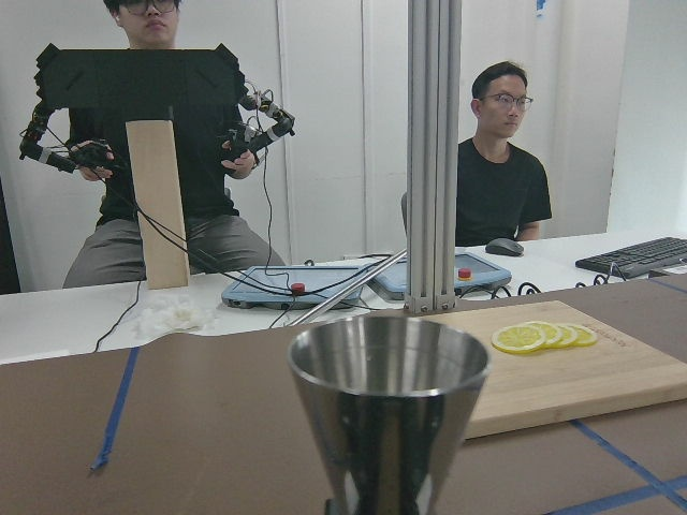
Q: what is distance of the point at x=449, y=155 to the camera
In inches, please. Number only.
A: 26
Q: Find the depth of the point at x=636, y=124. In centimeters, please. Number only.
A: 225
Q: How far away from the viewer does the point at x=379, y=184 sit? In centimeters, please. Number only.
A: 268
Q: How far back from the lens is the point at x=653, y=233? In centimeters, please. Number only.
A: 161
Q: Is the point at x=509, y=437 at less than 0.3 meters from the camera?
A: Nope
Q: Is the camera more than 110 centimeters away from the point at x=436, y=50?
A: Nope
